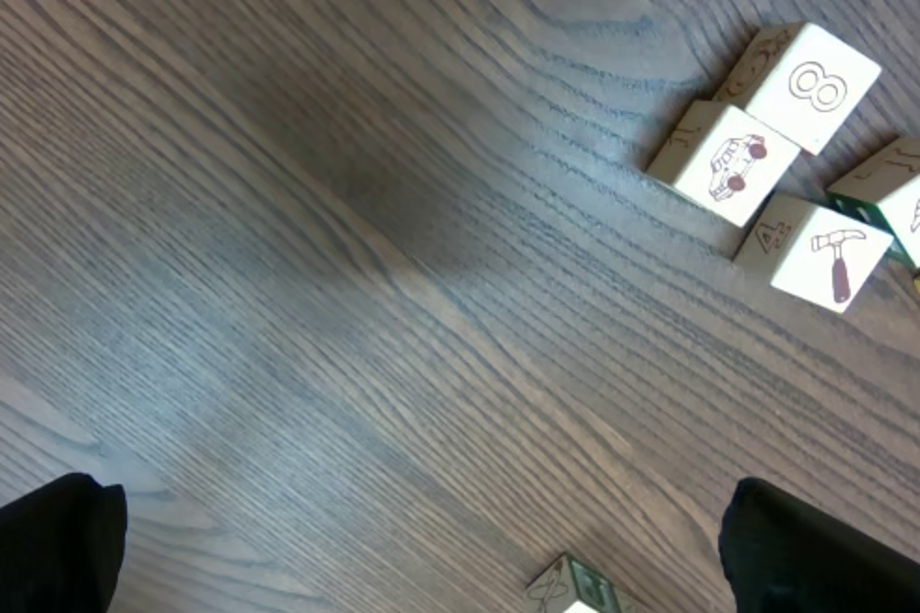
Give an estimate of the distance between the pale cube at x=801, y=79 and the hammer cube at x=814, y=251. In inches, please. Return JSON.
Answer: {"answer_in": 2}
